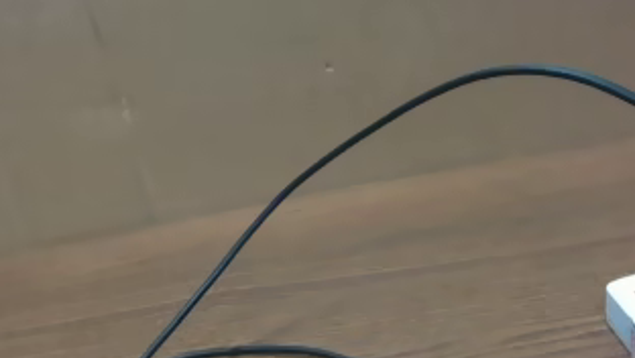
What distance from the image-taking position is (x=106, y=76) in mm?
599

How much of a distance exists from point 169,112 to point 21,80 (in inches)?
5.59

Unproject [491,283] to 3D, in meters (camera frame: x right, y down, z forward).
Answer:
(0.114, 0.070, 0.448)

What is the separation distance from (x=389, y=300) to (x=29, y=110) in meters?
0.386

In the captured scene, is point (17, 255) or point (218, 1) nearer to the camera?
point (218, 1)

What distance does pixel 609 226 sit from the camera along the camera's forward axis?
49.0 cm

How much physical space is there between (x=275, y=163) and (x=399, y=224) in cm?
14.5

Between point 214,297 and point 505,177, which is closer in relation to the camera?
point 214,297

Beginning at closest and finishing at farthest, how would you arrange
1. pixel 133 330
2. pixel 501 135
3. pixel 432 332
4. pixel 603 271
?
pixel 432 332
pixel 603 271
pixel 133 330
pixel 501 135

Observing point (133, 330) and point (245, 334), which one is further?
point (133, 330)

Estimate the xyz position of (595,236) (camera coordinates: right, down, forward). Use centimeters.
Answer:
(19.1, 4.1, 47.9)

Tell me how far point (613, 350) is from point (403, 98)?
0.306 m

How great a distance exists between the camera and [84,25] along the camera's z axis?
582 mm

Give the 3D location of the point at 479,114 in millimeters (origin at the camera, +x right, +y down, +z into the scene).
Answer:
(144, -57, 621)

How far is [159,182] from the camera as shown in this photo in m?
0.636

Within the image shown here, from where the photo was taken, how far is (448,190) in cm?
59.3

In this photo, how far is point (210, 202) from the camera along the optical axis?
0.644m

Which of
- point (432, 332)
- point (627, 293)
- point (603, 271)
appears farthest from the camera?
point (603, 271)

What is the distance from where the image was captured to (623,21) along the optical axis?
1.956 feet

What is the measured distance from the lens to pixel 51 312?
51.9 cm

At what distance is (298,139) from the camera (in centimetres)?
62.4

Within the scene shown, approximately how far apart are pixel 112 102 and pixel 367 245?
0.273 m

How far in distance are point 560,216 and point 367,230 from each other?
5.75 inches
